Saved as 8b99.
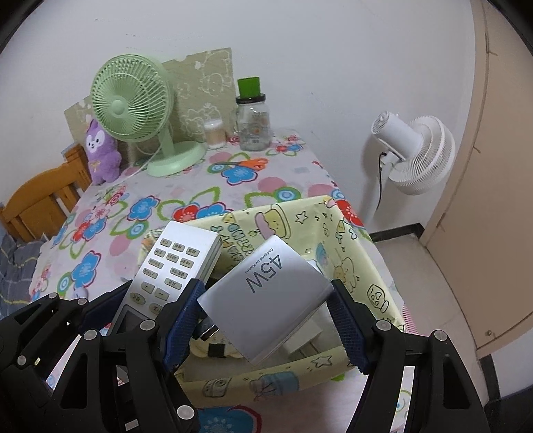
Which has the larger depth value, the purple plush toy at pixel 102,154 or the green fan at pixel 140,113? Looks like the purple plush toy.
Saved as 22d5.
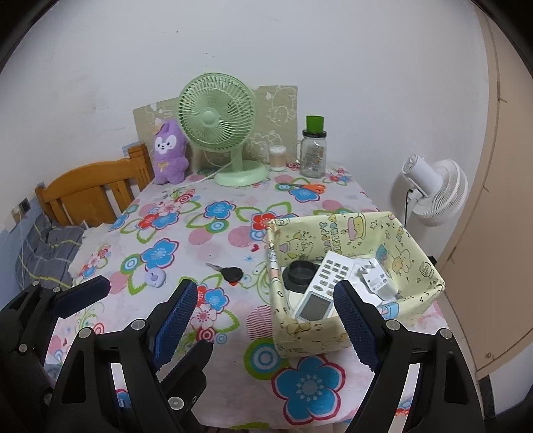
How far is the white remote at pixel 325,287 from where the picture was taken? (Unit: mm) About 245 mm from the camera.
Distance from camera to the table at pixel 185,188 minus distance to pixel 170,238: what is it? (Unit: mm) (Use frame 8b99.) Just about 285 mm.
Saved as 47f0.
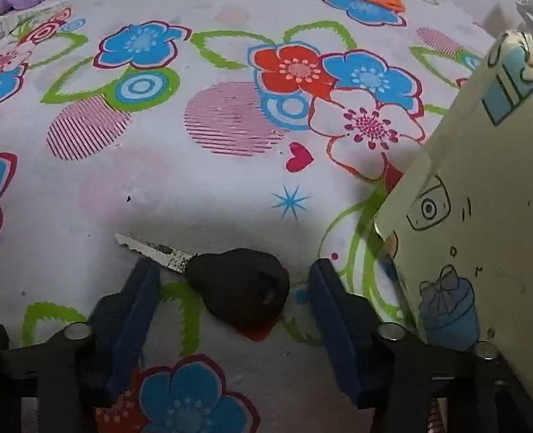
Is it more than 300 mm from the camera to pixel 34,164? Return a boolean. false
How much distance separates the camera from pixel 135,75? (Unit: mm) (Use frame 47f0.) Depth: 197 mm.
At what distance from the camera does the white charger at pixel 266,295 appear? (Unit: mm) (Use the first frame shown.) Approximately 96 mm.
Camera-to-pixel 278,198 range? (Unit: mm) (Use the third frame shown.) The depth is 149 mm.
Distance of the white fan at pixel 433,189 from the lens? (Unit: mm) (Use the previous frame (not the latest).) Roughly 552 mm.
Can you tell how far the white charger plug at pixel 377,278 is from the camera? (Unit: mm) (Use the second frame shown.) That's 230 mm.
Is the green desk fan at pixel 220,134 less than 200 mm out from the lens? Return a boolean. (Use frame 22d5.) false
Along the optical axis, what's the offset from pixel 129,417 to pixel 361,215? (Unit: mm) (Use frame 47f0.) Estimated 52 mm.
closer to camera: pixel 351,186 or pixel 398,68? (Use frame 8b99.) That would be pixel 398,68.
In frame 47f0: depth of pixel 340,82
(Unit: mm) Maybe 202 mm.
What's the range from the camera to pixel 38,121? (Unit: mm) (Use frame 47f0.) I'd say 170 mm.
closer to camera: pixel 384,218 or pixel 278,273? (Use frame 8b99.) Pixel 278,273, it seems.
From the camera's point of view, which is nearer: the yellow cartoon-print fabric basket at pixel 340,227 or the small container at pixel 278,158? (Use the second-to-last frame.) Pretty sure it's the yellow cartoon-print fabric basket.
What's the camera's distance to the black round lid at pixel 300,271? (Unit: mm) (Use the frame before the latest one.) Approximately 278 mm.
